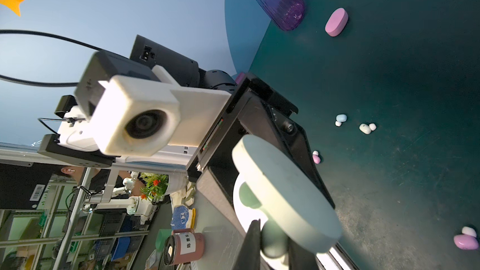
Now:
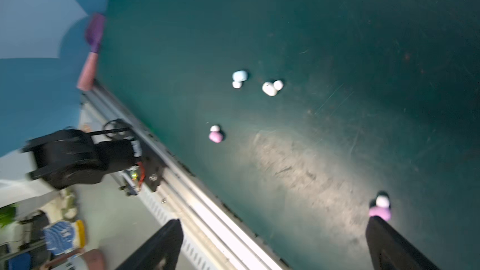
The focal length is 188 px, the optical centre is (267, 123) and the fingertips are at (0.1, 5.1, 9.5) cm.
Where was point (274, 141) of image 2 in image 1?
[364, 168]
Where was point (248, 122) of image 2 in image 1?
[343, 152]
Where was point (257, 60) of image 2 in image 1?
[355, 108]
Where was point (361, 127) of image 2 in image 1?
[447, 165]
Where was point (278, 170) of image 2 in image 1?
[366, 192]
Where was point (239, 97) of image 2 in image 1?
[338, 133]
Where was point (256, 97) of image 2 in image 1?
[352, 134]
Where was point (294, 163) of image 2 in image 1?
[381, 188]
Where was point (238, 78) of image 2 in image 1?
[340, 119]
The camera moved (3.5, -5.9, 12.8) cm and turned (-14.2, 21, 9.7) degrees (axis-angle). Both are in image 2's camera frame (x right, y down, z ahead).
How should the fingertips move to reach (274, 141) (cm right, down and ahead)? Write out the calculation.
In image 1: (364, 168)
Lens distortion: small, but non-square pixels can throw off triangulation
Depth ≈ 26.9 cm
Right of the camera ≈ 1.0 cm
Down from the camera ≈ 2.3 cm
From the fingertips = (right, down, depth) − fingertips = (1.0, 2.3, 26.9) − (0.1, 5.1, 9.5) = (0.9, -2.8, 17.4) cm
Would the fingertips close on that exact spot? no
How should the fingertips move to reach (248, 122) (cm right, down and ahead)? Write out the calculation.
In image 1: (343, 152)
Lens distortion: small, but non-square pixels can throw off triangulation
Depth ≈ 28.8 cm
Right of the camera = (x − centre x) × depth / focal length = (248 − 267) × 28.8 / 188 = -2.9 cm
Down from the camera = (y − centre y) × depth / focal length = (122 − 123) × 28.8 / 188 = -0.2 cm
From the fingertips = (right, down, depth) − fingertips = (-2.9, -0.2, 28.8) − (0.1, 5.1, 9.5) = (-3.0, -5.3, 19.3) cm
Would the fingertips close on that exact spot? no
